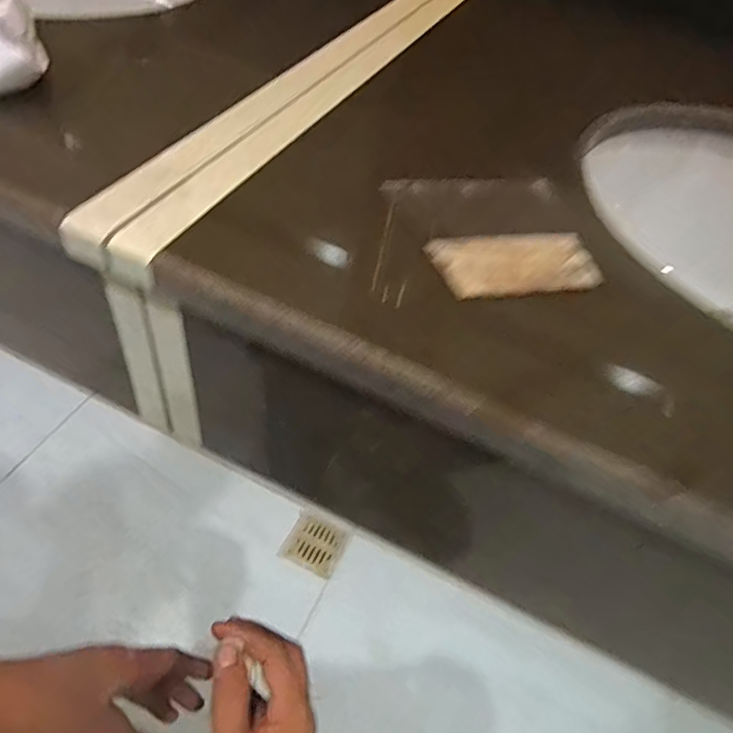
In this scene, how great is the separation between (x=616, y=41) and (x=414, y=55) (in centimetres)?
24.3

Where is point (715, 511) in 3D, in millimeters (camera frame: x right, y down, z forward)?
(143, 59, 226)

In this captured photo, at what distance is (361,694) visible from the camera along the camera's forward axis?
0.87m

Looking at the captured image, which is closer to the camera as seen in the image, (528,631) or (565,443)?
(565,443)

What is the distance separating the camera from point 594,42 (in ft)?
2.15

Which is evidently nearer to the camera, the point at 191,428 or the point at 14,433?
the point at 191,428

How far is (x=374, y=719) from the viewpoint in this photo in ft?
2.78

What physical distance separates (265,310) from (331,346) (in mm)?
36

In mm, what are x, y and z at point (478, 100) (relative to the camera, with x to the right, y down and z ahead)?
(150, -355, 739)

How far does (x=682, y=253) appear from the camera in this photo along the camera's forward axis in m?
0.57

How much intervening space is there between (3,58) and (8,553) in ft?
2.92

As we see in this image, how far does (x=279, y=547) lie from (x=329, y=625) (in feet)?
0.53

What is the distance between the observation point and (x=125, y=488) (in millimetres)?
1029

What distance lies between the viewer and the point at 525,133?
74.0cm

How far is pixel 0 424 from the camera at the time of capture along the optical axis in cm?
108.7

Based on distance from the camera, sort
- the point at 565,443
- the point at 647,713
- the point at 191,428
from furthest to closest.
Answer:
the point at 647,713 → the point at 191,428 → the point at 565,443

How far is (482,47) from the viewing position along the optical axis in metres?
0.70

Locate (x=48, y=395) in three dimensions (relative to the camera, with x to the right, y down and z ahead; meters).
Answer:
(-0.656, 0.060, 1.141)

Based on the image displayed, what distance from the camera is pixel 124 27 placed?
17.39 inches

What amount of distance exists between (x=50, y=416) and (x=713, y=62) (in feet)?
3.96

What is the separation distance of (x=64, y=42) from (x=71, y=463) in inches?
32.89

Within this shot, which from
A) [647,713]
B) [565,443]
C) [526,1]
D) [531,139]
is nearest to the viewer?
[565,443]
